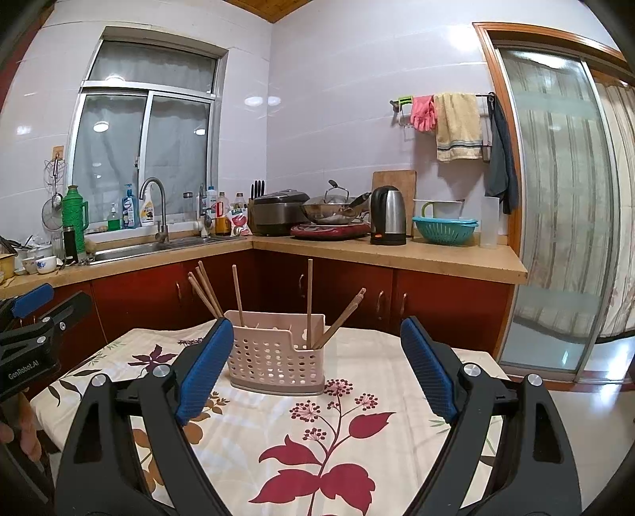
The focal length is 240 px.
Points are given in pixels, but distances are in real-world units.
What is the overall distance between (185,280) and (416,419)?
0.954m

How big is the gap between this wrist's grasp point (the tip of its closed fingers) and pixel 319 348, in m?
0.285

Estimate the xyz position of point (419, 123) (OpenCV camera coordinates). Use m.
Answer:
(0.492, -0.640, 0.990)

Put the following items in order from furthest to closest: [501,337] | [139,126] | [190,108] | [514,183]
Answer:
[190,108] → [139,126] → [514,183] → [501,337]

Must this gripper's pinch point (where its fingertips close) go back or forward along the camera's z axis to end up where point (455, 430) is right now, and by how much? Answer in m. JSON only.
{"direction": "back", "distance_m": 0.081}

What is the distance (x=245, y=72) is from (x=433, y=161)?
5.427ft

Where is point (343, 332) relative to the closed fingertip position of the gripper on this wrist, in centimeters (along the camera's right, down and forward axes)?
(7.2, 18.7, 55.3)

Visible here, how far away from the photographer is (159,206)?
4.304 feet

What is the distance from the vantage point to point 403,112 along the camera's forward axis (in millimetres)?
1118

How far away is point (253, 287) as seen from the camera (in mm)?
1222

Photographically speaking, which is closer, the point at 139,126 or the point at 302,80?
the point at 139,126

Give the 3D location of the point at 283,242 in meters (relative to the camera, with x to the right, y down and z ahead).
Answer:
(-0.154, -0.057, 1.078)

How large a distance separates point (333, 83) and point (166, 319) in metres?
1.701

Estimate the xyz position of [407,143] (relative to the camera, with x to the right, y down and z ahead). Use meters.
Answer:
(0.489, -0.612, 1.168)

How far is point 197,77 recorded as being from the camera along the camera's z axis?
1436 millimetres

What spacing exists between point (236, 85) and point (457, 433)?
215.7 centimetres

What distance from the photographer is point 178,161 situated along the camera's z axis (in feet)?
4.855

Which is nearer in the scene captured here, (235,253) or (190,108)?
(235,253)

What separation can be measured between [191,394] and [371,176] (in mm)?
1420

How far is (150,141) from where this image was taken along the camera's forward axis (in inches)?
50.11

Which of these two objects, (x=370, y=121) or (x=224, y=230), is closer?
(x=370, y=121)

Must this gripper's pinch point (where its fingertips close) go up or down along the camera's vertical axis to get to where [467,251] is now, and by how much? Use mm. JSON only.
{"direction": "up", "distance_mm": 50}

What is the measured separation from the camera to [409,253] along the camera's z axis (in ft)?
2.519

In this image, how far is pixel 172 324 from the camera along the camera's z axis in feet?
2.843

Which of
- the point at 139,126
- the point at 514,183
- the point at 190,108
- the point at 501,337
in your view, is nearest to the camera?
the point at 501,337

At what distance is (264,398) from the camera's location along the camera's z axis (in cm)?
39.3

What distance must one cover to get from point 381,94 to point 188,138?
4.591 ft
